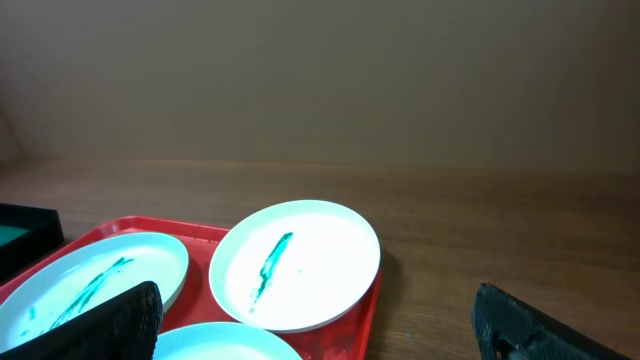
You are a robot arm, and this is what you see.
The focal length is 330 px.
Query: Okay, how far behind the back plate near (295, 262) does the spot at (107, 126) sit? Answer in a sentence.
Result: The front-to-back separation from the back plate near (295, 262) back to the spot at (107, 126) is 395 mm.
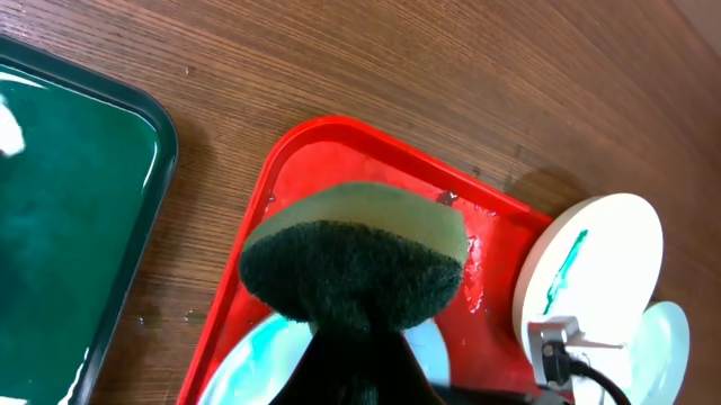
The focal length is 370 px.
Query: Okay, how far behind the green sponge near (355, 253) does the spot at (694, 32) sit? Answer in a sentence.
Result: The front-to-back separation from the green sponge near (355, 253) back to the spot at (694, 32) is 337 mm.
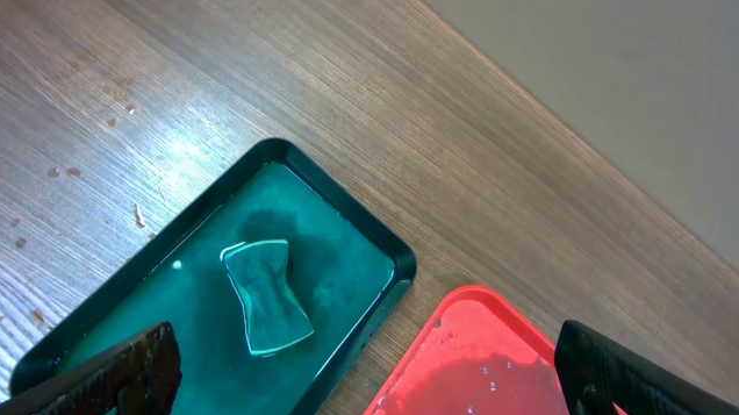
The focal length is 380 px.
Query: Okay, how far behind the sponge near (266, 294) does the green tray near (339, 272) sit? Answer in a sentence.
Result: The front-to-back separation from the sponge near (266, 294) back to the green tray near (339, 272) is 49 mm.
